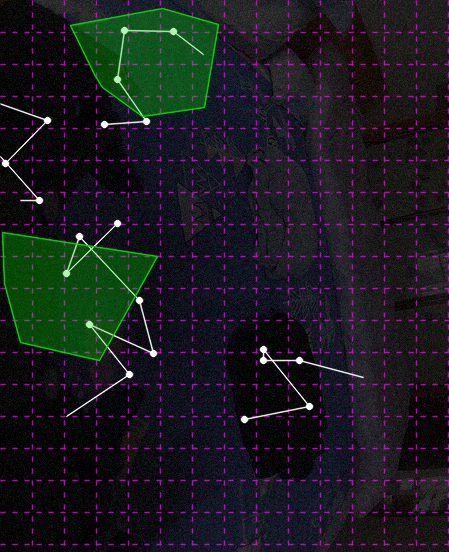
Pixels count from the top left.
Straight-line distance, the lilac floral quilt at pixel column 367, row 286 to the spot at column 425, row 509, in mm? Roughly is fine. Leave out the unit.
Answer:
2542
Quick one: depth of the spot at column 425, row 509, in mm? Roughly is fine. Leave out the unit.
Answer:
1630
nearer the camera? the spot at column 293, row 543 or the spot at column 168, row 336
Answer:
spot at column 168, row 336
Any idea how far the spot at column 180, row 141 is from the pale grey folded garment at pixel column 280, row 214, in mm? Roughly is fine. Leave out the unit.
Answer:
234
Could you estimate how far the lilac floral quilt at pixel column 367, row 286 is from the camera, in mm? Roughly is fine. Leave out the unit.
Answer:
993
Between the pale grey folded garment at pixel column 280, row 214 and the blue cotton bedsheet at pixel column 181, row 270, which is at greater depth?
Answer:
pale grey folded garment
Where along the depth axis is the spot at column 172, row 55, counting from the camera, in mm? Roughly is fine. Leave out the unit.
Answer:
460
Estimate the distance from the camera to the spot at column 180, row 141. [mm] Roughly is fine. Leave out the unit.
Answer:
428
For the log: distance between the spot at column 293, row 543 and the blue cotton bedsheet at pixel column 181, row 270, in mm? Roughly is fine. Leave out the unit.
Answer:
650
